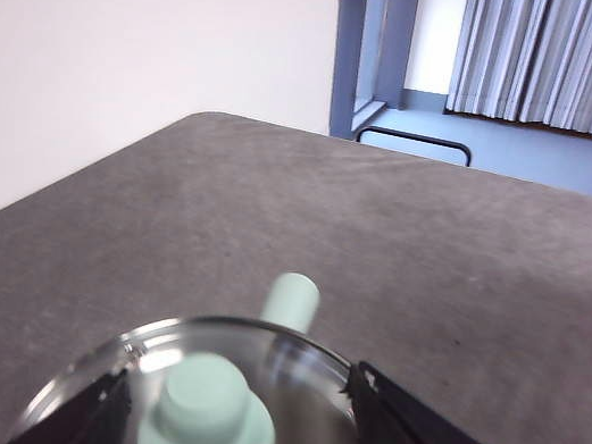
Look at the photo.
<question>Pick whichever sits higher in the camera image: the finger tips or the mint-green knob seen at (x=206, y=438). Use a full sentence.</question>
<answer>The finger tips are higher in the camera image.</answer>
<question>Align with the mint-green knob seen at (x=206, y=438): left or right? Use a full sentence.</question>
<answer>Compared with the jaws, the mint-green knob seen at (x=206, y=438) is off to the left.</answer>
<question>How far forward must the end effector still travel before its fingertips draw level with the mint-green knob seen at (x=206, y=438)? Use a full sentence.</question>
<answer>Along the tool axis, the mint-green knob seen at (x=206, y=438) sits beyond the tool tip by 36 mm.</answer>
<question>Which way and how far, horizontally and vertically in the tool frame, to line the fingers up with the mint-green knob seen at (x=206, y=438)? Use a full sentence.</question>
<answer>To center the mint-green knob seen at (x=206, y=438) on the tool axis, the gripper moves 13 mm to the left and 47 mm down.</answer>
